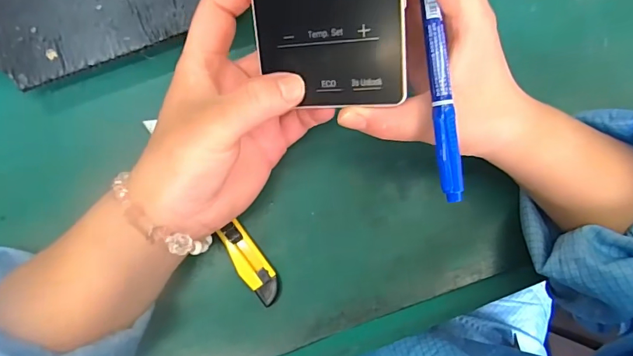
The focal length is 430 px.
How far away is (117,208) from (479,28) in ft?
0.667

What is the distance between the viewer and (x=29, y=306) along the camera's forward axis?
8.99 inches

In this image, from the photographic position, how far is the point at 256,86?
20.9 cm

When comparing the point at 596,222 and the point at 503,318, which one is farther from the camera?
the point at 503,318

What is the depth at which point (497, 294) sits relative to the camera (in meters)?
0.302

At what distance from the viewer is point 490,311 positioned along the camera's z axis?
19.54 inches

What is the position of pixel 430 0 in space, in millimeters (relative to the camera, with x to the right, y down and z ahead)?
(55, -84, 202)

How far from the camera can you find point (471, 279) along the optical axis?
299 millimetres

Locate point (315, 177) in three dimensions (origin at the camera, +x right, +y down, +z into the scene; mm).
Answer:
(1, 0, 304)

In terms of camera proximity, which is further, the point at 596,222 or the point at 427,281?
the point at 427,281

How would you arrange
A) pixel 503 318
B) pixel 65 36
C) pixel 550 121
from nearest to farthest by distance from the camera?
pixel 550 121
pixel 65 36
pixel 503 318

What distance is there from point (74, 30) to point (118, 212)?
13.7cm

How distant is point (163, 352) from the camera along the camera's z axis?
28.8 cm

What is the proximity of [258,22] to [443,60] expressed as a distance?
96mm

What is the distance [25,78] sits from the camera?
11.27 inches

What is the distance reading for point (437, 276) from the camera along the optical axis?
30.2 centimetres

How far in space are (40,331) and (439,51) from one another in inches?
9.38

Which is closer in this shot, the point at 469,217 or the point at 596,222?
the point at 596,222

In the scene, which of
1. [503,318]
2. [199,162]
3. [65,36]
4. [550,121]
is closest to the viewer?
[199,162]

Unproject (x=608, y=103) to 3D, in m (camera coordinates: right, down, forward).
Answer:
(0.229, -0.058, 0.321)

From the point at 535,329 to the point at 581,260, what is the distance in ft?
1.029

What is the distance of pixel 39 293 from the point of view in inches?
9.05

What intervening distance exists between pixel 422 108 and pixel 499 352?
0.260 meters
